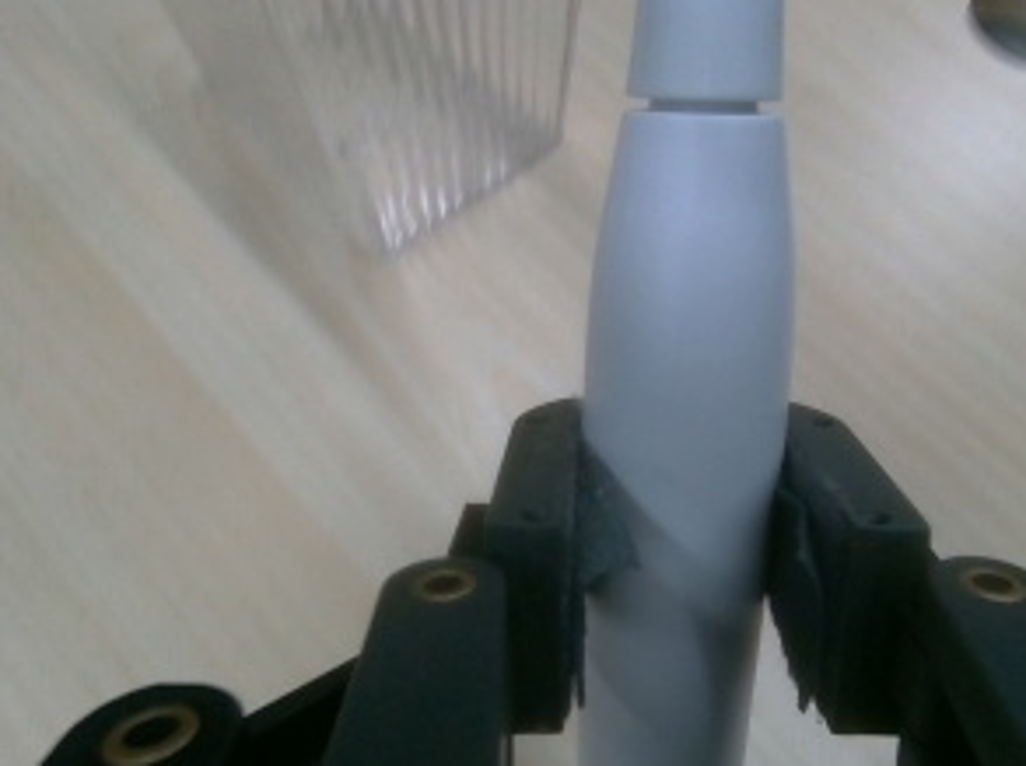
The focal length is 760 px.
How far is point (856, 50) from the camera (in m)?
0.288
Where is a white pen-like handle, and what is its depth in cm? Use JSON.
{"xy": [691, 278], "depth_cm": 7.8}
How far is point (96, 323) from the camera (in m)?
0.226
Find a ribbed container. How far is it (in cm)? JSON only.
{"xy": [407, 78], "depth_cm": 18.1}
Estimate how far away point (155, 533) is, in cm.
20.3
